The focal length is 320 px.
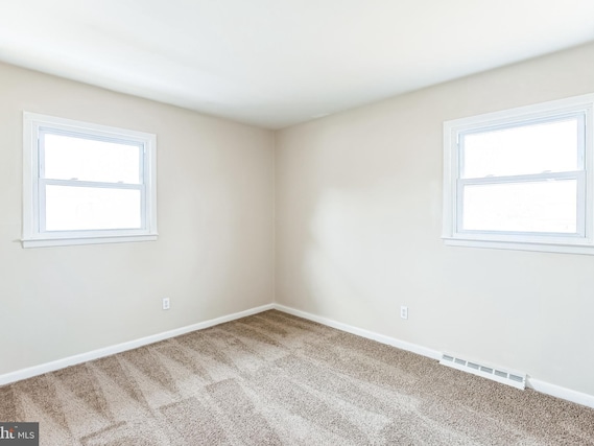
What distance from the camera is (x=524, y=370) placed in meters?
2.44

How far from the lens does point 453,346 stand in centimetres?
282

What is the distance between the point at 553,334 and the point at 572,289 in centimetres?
36

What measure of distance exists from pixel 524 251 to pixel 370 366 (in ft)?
5.03

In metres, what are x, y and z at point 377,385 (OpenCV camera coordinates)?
(0.61, 1.24, 2.46)

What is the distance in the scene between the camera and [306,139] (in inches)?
158

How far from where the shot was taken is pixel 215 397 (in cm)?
233

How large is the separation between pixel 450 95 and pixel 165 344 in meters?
3.55

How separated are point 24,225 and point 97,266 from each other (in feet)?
2.10

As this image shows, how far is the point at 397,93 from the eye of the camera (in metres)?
3.05

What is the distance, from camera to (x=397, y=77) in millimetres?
2699

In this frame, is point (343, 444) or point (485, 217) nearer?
point (343, 444)

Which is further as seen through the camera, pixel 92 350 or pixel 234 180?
pixel 234 180

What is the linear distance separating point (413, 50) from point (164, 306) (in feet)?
10.6

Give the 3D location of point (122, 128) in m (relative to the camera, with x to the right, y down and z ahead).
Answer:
(-1.65, -0.89, 3.08)

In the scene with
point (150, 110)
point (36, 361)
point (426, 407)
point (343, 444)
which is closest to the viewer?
point (343, 444)

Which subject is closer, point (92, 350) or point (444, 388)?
point (444, 388)

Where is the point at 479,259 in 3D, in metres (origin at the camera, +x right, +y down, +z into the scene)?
(1.51, 0.30, 2.66)

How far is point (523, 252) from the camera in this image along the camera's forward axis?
2.44 m

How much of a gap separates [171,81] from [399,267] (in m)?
2.67

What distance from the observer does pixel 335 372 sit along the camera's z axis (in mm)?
2688

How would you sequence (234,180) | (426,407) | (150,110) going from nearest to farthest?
(426,407), (150,110), (234,180)

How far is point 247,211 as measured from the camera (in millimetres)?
4164
